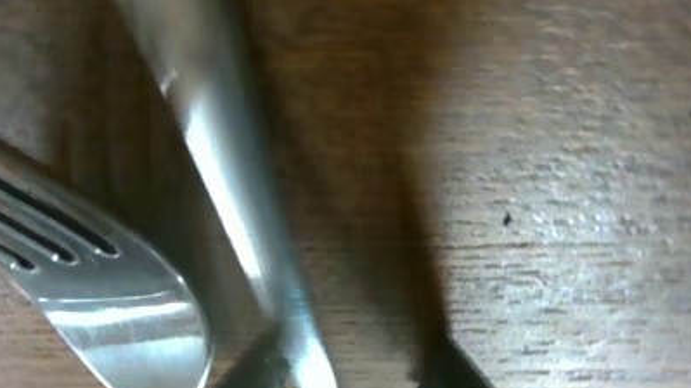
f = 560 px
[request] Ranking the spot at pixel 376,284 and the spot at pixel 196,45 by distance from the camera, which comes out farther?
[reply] Of the two, the spot at pixel 376,284 and the spot at pixel 196,45, the farther is the spot at pixel 376,284.
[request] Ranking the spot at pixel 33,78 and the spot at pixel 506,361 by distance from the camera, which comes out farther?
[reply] Of the two, the spot at pixel 33,78 and the spot at pixel 506,361, the farther is the spot at pixel 506,361.
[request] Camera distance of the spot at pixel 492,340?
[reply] From the look of it, the spot at pixel 492,340 is 0.095 metres from the camera.
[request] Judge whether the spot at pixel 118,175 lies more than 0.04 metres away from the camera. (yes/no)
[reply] yes
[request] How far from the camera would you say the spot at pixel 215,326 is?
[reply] The z-distance from the camera to the spot at pixel 215,326 is 0.096 metres.
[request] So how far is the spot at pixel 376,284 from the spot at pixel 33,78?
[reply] A straight line from the spot at pixel 376,284 to the spot at pixel 33,78 would be 0.056 metres long.
